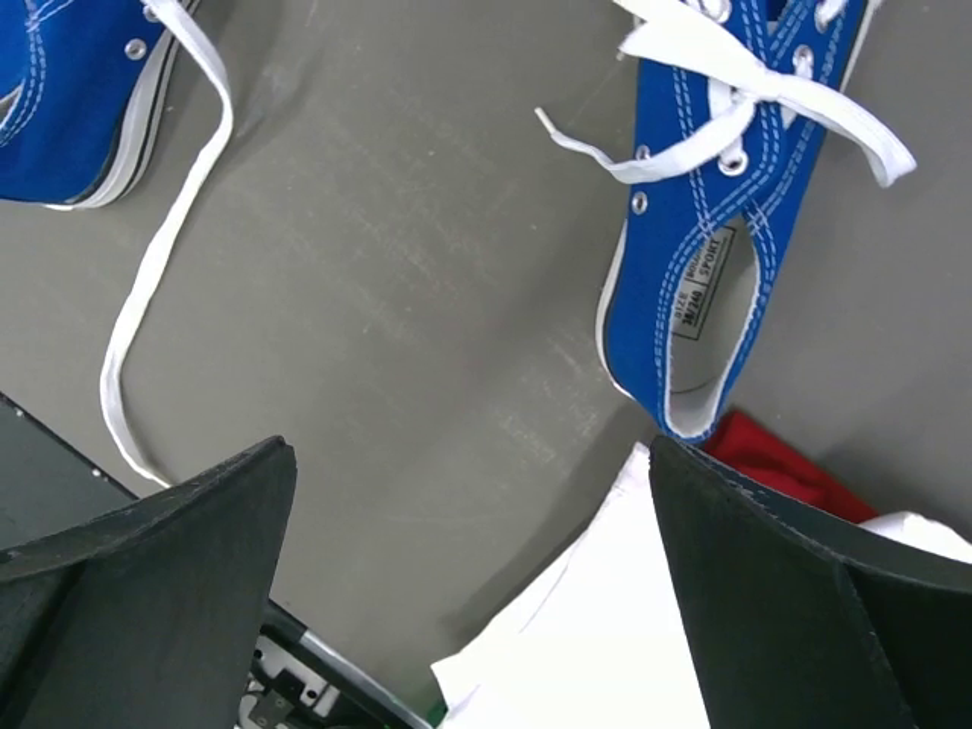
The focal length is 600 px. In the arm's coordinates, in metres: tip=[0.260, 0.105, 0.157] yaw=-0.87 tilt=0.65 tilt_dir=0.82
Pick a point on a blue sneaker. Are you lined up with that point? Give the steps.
Blue sneaker: at (740, 99)
Going straight down, the gripper lands at: (502, 341)
Offset right in the image: about 0.079 m
Offset up in the image: about 0.095 m
Image right, in the arm's axes = (cos(yaw), sin(yaw)) = (cos(-0.87), sin(-0.87)) = (0.645, -0.764)
Image up, in the arm's axes = (-sin(yaw), cos(yaw)) = (0.764, 0.645)
Move = offset right * image right + offset up * image up = 0.079 * (0.645, -0.764) + 0.095 * (0.764, 0.645) = (0.124, 0.001) m
Target = tip + move = (0.260, 0.105) + (0.124, 0.001) = (0.384, 0.106) m
Length of the move = sqrt(0.124^2 + 0.001^2) = 0.124 m
Lined up (within 0.02 m)? 0.124 >= 0.02, so no
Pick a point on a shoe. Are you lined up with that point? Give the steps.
Shoe: at (85, 64)
Going straight down, the gripper lands at: (502, 341)
Offset right in the image: about -0.159 m
Offset up in the image: about 0.115 m
Image right, in the arm's axes = (cos(yaw), sin(yaw)) = (cos(-0.87), sin(-0.87)) = (0.645, -0.764)
Image up, in the arm's axes = (-sin(yaw), cos(yaw)) = (0.764, 0.645)
Move = offset right * image right + offset up * image up = -0.159 * (0.645, -0.764) + 0.115 * (0.764, 0.645) = (-0.015, 0.196) m
Target = tip + move = (0.260, 0.105) + (-0.015, 0.196) = (0.245, 0.301) m
Length of the move = sqrt((-0.015)^2 + 0.196^2) = 0.197 m
Lined up (within 0.02 m)? 0.197 >= 0.02, so no
